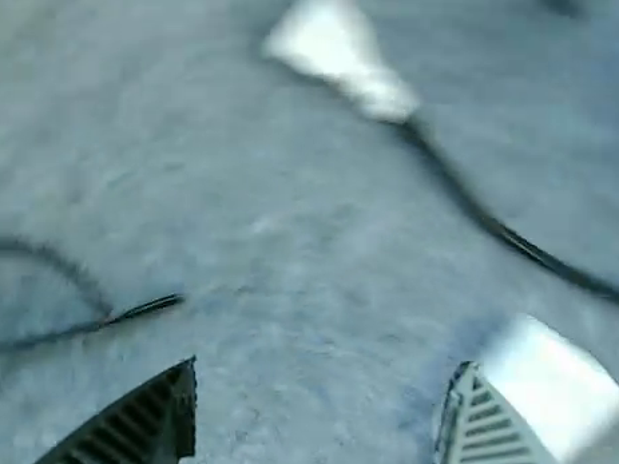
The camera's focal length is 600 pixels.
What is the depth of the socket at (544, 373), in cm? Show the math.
True span ≈ 4.5 cm
Edge pixels: (505, 328), (601, 438)
Span in the image = sqrt((601 - 505)^2 + (438 - 328)^2) = 146 px
Depth = focal length * true span / span in the image = 600 * 4.5 / 146 = 18.5 cm
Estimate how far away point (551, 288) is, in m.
0.196
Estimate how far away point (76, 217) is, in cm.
23.3
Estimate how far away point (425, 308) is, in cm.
20.5
